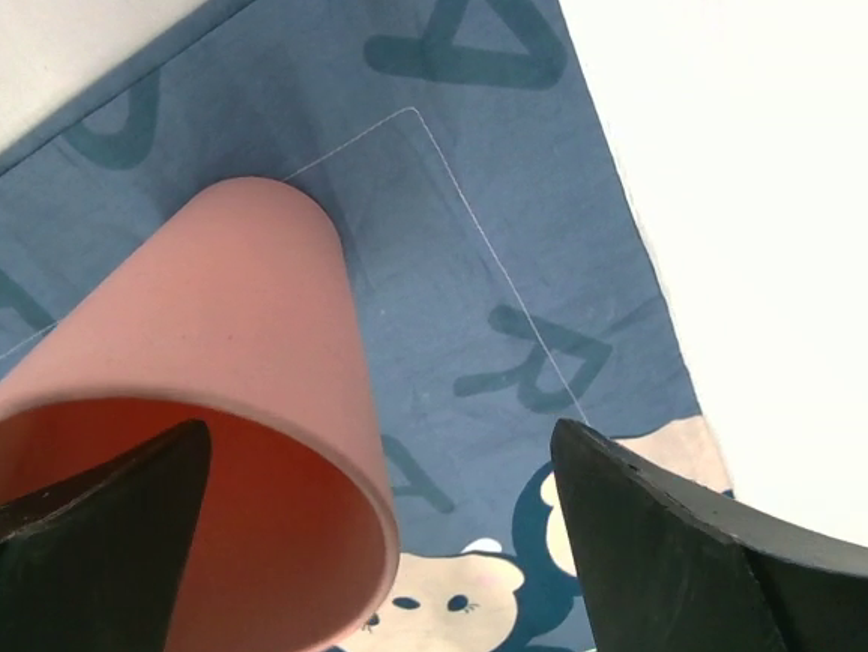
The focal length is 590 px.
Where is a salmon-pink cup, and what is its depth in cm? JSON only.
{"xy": [224, 323], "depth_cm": 10.8}
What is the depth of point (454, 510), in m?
0.297
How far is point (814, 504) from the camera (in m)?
0.317
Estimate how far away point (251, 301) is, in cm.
11.8
